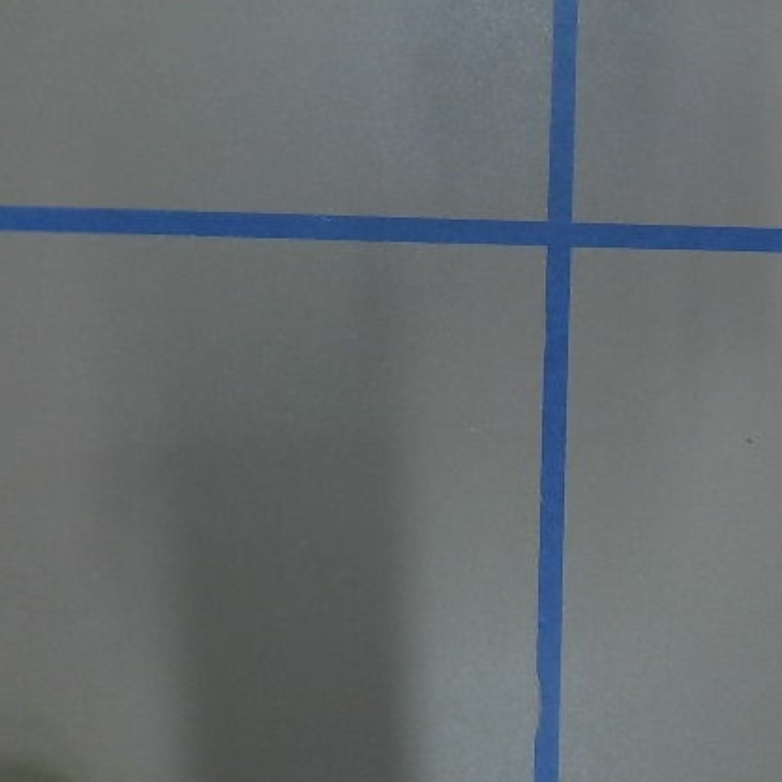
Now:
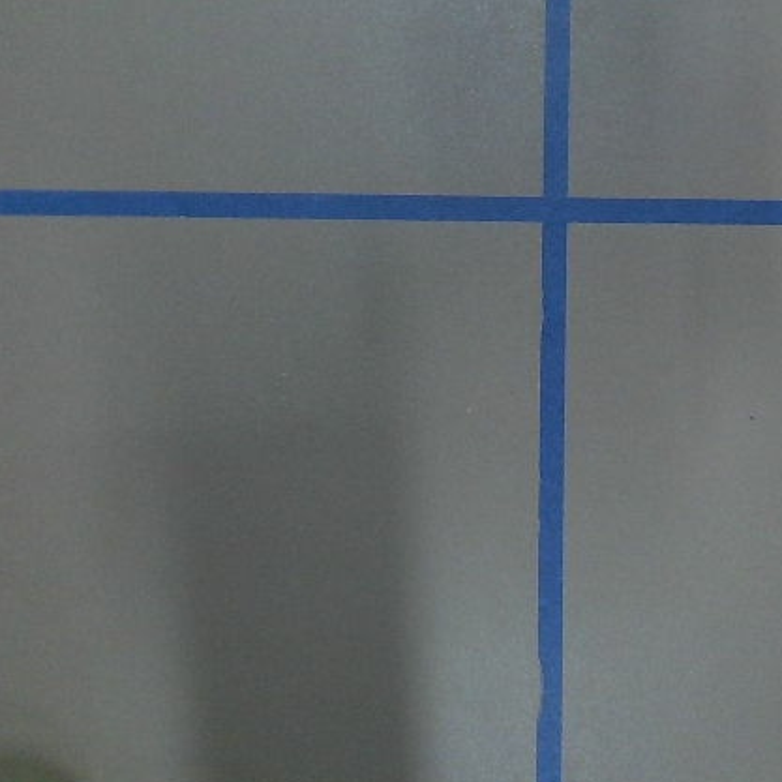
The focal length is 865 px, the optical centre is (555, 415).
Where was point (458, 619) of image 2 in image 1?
[458, 635]
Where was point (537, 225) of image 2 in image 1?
[541, 249]
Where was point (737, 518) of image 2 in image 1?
[734, 539]
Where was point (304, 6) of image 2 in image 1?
[316, 31]
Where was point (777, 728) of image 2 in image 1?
[770, 746]
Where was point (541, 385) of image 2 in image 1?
[542, 405]
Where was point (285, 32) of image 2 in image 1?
[297, 56]
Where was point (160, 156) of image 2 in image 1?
[171, 175]
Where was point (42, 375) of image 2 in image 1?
[50, 389]
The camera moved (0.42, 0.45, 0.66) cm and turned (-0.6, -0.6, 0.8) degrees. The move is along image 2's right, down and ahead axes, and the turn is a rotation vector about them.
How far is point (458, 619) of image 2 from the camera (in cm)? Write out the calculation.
In image 1: (458, 635)
Lens distortion: small
Corrected for the turn = (458, 635) rotated by (0.6, 0.6, -0.8) degrees = (470, 626)
Disparity in x = 470 - 458 = 12 px
Pixels from centre = 470 - 555 = -85 px
Depth = (focal length × move right - pixels from centre × move ahead) / disparity = (865 × 0.42 - (-85) × 0.66) / 12 = (363.3 - (-56.1)) / 12 = 419.4 / 12 = 34.9 cm
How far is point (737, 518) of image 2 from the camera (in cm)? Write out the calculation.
In image 1: (734, 539)
Lens distortion: small
Corrected for the turn = (734, 539) rotated by (0.6, 0.6, -0.8) degrees = (745, 527)
Disparity in y = 527 - 518 = 9 px, too small to triangulate
Depth by eye ≈ 36.2 cm
